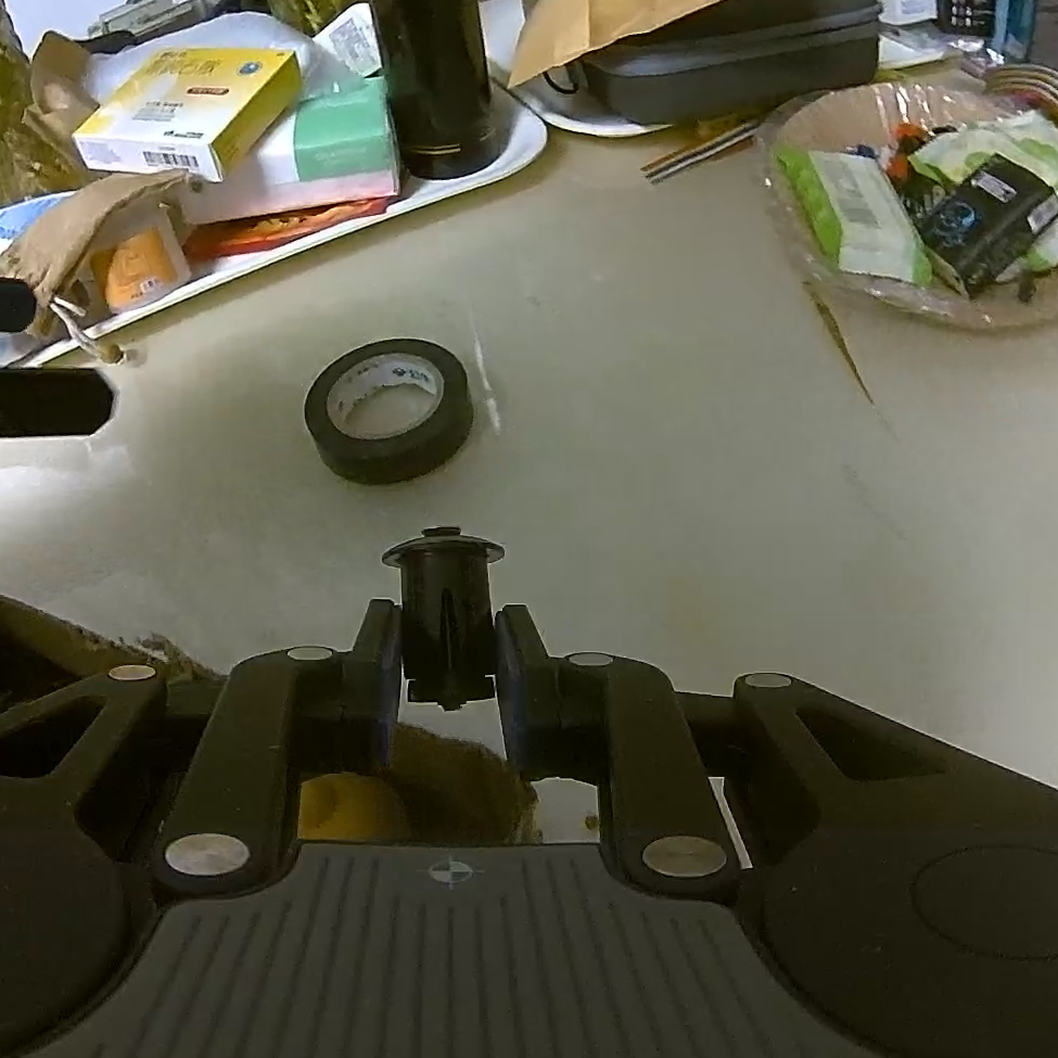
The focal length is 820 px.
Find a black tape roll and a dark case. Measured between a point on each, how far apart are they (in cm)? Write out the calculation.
Black tape roll: at (402, 455), depth ≈ 33.8 cm
Dark case: at (793, 34), depth ≈ 42.7 cm
Gap across the image ≈ 34.3 cm
Depth gap = 42.7 - 33.8 = 8.9 cm
Distance = √(gap across the image² + depth gap²) = √(34.3² + 8.9²) = 35.4 cm
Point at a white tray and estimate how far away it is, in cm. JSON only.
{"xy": [527, 137], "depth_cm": 50.2}
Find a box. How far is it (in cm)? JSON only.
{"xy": [196, 107], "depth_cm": 43.3}
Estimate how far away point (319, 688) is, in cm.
9.7
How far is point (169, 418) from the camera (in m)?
0.404
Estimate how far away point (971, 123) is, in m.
0.427
